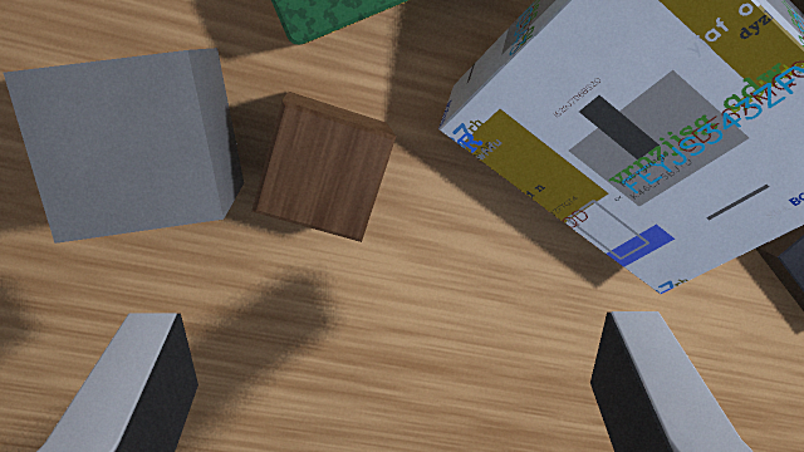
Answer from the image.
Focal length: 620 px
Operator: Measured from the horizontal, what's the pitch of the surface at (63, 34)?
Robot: 0°
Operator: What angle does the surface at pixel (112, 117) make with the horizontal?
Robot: 0°
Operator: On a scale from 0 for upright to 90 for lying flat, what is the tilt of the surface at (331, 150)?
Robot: 90°
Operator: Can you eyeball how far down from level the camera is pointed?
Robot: 72°
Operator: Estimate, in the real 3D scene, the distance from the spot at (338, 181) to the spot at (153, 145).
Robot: 5cm
